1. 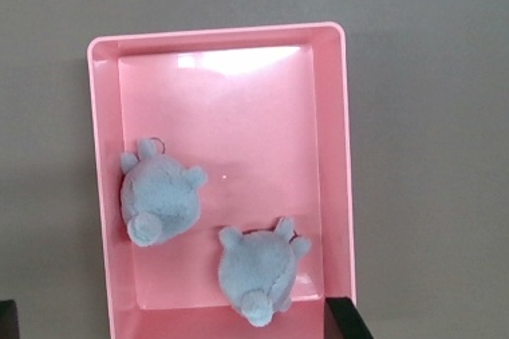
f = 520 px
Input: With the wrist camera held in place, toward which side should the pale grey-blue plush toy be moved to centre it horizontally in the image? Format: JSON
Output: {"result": "right"}
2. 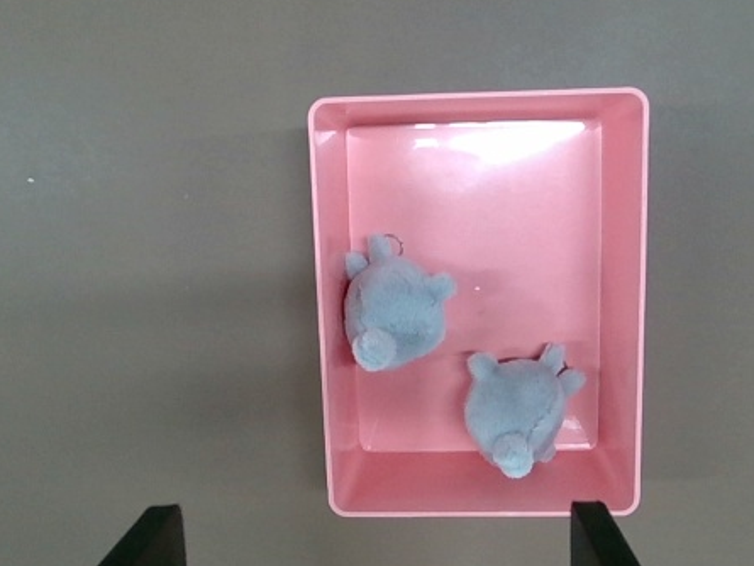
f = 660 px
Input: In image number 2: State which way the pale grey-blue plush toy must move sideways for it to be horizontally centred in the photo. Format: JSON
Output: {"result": "left"}
